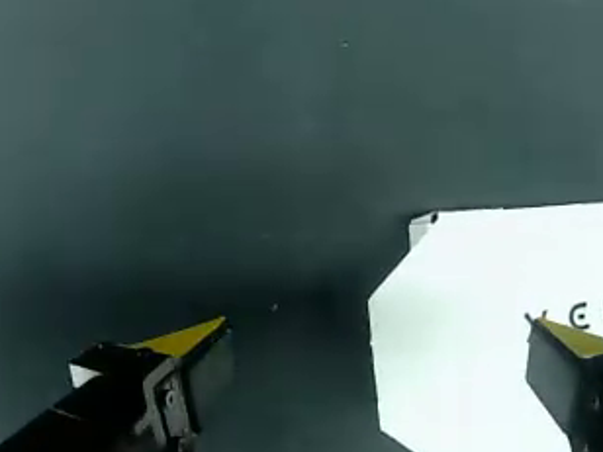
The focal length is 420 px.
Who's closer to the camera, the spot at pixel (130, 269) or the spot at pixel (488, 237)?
spot at pixel (488, 237)

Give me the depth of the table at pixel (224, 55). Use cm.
24

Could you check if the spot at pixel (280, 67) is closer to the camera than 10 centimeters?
No.

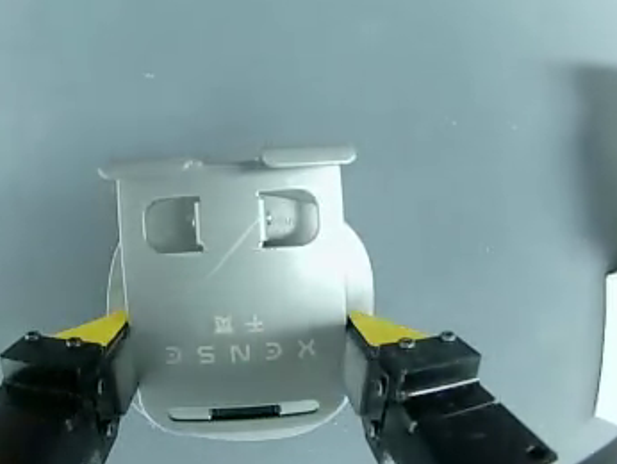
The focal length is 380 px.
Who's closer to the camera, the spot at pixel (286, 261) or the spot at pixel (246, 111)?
spot at pixel (286, 261)

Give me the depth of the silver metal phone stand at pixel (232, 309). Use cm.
10

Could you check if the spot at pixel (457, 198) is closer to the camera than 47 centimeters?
Yes.

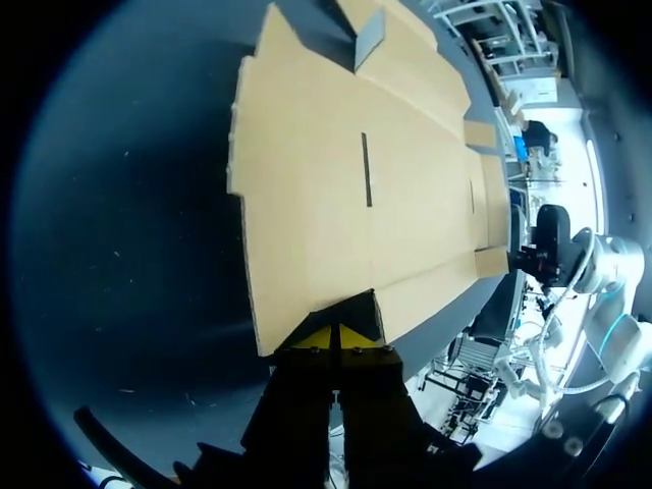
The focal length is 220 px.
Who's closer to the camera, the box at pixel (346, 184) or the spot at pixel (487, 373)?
box at pixel (346, 184)

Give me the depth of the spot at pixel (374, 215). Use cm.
11

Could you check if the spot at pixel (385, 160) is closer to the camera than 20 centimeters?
Yes.

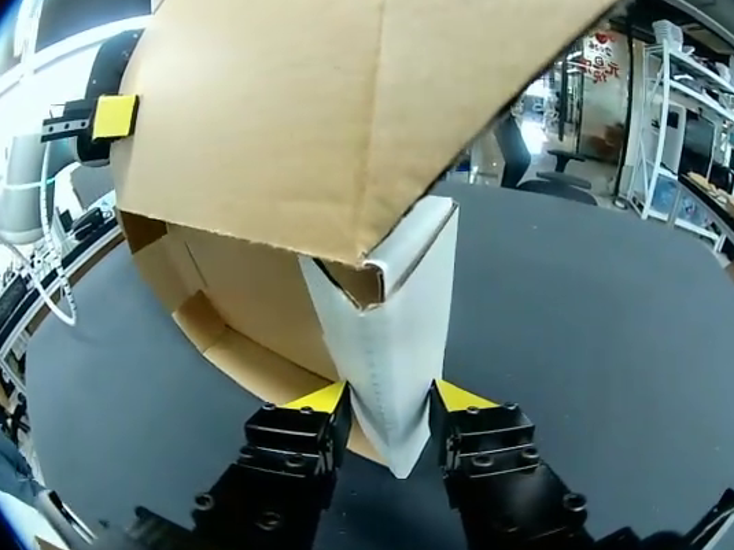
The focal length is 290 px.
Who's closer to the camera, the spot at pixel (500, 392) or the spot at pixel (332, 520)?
spot at pixel (332, 520)

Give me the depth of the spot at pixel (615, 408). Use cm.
12

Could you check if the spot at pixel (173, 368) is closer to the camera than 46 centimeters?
Yes.

